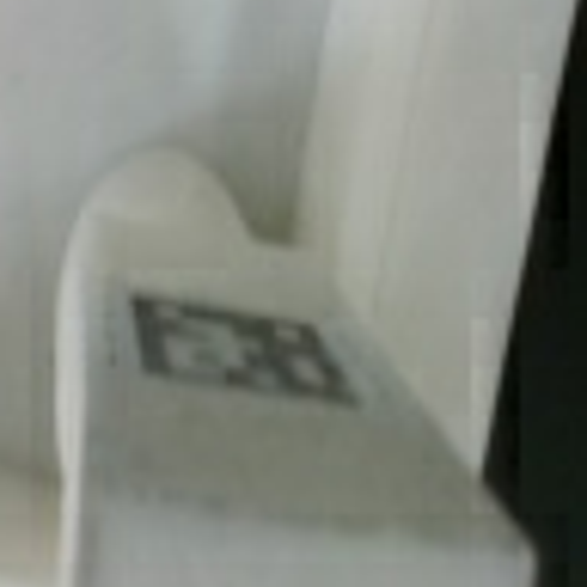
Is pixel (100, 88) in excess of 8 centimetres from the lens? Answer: yep
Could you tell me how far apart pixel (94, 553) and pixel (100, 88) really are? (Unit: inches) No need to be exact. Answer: The distance is about 4 inches.
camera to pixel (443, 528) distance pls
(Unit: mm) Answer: That's 70 millimetres.
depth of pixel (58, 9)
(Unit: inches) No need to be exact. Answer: I'd estimate 6 inches.
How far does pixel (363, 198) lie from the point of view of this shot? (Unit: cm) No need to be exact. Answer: I'd estimate 13 centimetres.
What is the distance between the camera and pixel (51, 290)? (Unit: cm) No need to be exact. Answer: Around 15 centimetres.
